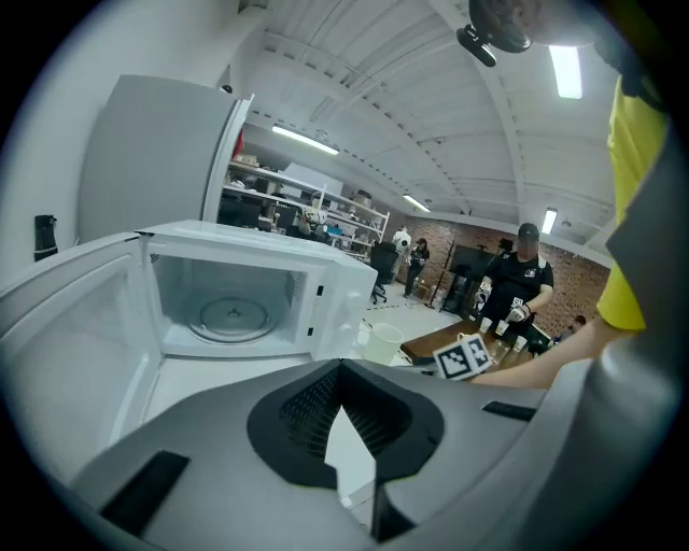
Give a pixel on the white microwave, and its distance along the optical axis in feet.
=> (323,291), 1.1 ft
